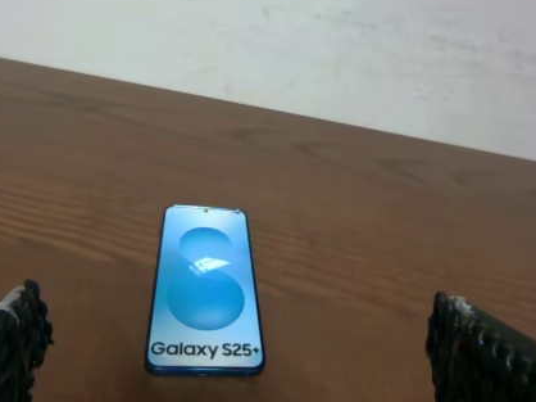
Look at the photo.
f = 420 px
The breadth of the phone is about 7.3 cm.
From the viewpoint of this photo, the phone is 26.8 cm away.
